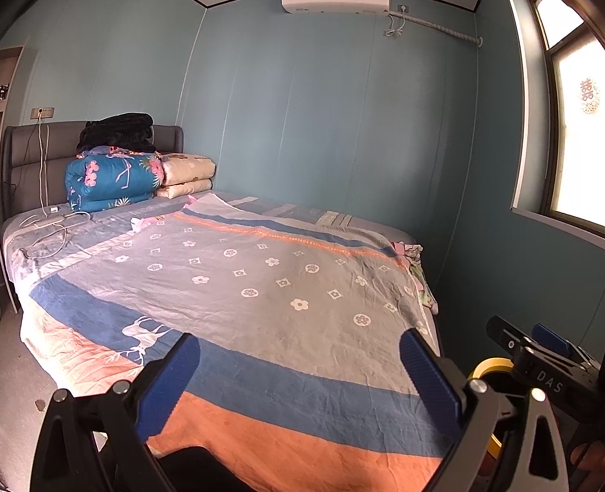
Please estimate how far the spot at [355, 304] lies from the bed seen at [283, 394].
About 358 millimeters
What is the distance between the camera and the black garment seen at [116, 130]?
About 1135 millimeters
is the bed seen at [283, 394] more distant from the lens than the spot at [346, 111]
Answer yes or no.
No
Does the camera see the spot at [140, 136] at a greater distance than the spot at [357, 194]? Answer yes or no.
No
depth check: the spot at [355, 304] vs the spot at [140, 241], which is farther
The spot at [140, 241]
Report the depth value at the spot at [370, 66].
About 1522 millimeters
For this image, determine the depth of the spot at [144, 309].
About 462 millimeters
